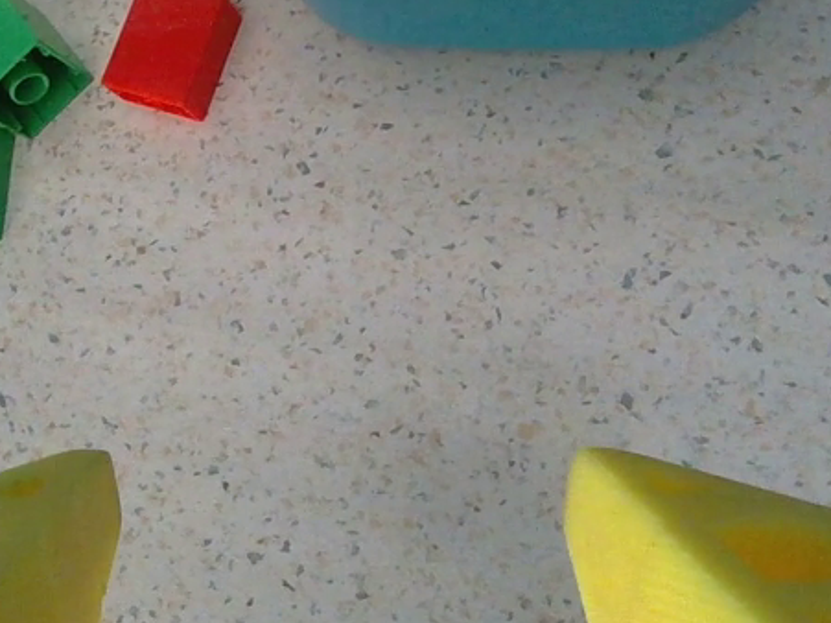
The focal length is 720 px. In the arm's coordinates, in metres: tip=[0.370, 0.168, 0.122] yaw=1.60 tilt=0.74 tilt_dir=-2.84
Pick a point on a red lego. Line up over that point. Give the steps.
Red lego: at (181, 30)
Going straight down, the gripper lands at: (435, 442)
Gap right in the image ≈ -0.071 m
Gap up in the image ≈ 0.123 m
Image right, in the arm's axes = (cos(yaw), sin(yaw)) = (cos(1.60), sin(1.60)) = (-0.029, 1.000)
Image up, in the arm's axes = (-sin(yaw), cos(yaw)) = (-1.000, -0.029)
Move = gap right × image right + gap up × image up = -0.071 × (-0.029, 1.000) + 0.123 × (-1.000, -0.029) = (-0.121, -0.075) m
Target = tip + move = (0.370, 0.168) + (-0.121, -0.075) = (0.249, 0.093) m
Distance to move = √((-0.121)² + (-0.075)²) = 0.142 m
Lined up already (within 0.02 m)? 0.142 ≥ 0.02, so no
